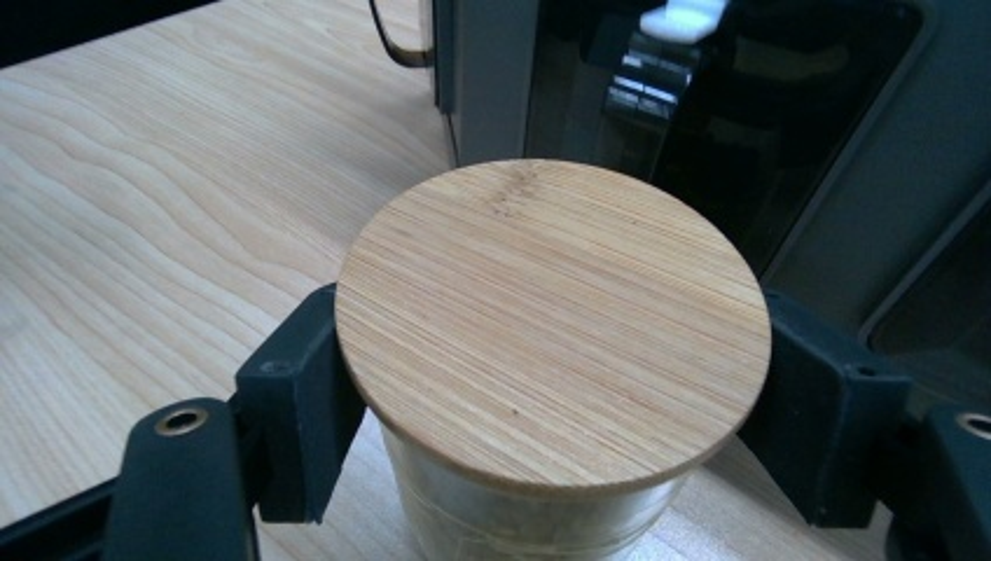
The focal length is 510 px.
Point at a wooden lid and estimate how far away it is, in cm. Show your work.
Pixel: (555, 330)
Edges: (340, 328), (767, 328)
Span in pixels = 767 - 340 = 427 px
Actual span ~ 5.4 cm
Distance = focal length * actual span / span in pixels = 510 * 5.4 / 427 = 6.4 cm
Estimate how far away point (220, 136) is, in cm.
27.0
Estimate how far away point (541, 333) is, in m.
0.062
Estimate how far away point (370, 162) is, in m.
0.260
